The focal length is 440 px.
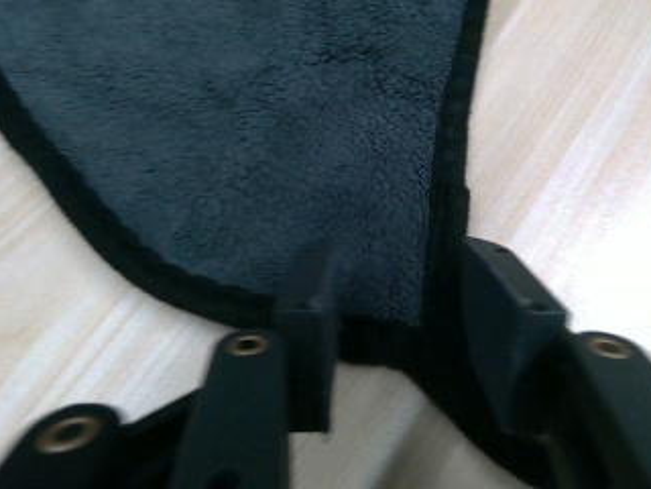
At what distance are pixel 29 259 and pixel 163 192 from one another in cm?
4.7

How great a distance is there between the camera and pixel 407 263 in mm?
98

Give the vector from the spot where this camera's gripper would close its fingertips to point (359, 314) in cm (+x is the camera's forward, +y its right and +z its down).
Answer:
(-1.7, -1.2, 0.8)

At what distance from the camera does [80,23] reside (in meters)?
0.168

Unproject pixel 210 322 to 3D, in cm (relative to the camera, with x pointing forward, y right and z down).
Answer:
(10.2, -2.6, 1.8)

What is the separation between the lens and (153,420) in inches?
2.56

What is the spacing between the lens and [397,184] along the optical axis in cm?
10.9

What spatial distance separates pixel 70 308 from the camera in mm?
124

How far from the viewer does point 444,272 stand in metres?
0.096

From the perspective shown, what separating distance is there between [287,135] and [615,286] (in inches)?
3.76

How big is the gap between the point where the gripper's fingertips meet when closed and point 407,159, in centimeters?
2.9

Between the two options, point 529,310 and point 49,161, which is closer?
point 529,310

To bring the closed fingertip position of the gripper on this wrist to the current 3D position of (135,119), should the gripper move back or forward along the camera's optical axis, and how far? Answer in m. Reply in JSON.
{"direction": "forward", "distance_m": 0.025}

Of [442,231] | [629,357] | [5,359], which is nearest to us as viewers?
[629,357]

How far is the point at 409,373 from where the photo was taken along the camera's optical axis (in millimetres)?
94

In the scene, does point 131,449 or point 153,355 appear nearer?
point 131,449

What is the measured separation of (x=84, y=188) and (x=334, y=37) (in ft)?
0.287

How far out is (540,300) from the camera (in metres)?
0.069

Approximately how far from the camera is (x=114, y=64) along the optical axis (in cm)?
15.2

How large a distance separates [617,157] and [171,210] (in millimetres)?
126

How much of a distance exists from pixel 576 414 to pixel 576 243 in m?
0.067

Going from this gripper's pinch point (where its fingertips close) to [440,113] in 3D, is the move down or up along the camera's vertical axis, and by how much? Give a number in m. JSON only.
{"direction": "up", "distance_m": 0.045}

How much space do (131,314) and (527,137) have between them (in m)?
0.124

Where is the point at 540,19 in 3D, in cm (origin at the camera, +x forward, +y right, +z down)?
(14.8, 7.5, -7.9)

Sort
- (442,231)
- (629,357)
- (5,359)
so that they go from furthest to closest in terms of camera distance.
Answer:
(5,359), (442,231), (629,357)

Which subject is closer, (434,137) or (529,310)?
(529,310)

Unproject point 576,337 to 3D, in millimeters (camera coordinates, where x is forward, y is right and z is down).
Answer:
(65, 39, 14)
